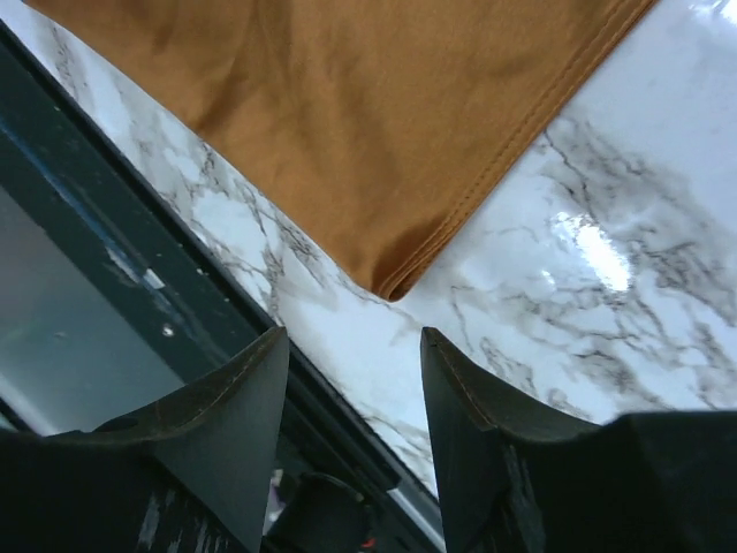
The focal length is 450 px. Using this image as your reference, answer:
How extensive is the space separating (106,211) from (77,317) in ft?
0.509

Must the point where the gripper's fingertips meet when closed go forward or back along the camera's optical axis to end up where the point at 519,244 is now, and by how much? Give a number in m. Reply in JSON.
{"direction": "forward", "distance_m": 0.043}

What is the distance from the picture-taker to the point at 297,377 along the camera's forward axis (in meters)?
0.315

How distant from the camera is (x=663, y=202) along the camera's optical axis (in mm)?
160

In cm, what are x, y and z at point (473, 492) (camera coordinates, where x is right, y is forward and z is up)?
(1.7, 7.5, -3.6)

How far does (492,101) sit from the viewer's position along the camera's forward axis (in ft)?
0.544

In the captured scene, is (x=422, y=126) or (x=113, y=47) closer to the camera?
(x=422, y=126)

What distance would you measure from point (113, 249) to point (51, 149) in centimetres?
7.9

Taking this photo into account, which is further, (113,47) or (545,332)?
(113,47)

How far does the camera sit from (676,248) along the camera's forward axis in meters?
0.165

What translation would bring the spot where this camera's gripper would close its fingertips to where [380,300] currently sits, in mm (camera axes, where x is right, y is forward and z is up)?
(11, 94, 8)

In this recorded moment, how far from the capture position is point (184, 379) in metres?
0.380

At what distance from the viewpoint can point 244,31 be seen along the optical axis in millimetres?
198

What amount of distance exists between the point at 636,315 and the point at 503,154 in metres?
0.086

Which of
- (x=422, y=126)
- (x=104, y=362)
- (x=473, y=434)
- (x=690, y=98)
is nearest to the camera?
(x=473, y=434)

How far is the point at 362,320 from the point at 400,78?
13.1 cm

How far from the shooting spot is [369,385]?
282 millimetres

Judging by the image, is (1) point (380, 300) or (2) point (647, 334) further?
(1) point (380, 300)

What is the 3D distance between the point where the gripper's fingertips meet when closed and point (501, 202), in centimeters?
8.7

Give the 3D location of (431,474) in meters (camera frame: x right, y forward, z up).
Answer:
(0.039, 0.298, -0.129)

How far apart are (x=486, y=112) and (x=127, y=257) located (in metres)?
0.280

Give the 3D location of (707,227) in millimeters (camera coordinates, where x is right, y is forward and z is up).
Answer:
(119, 158, 18)

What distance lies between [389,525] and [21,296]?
421mm

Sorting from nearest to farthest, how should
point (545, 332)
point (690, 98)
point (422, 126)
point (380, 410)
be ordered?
point (690, 98) → point (422, 126) → point (545, 332) → point (380, 410)

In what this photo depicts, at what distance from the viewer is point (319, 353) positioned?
288 millimetres

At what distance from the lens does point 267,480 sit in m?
0.120

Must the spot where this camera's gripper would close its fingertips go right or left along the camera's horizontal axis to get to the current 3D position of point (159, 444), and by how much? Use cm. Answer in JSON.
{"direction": "left", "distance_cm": 2.3}
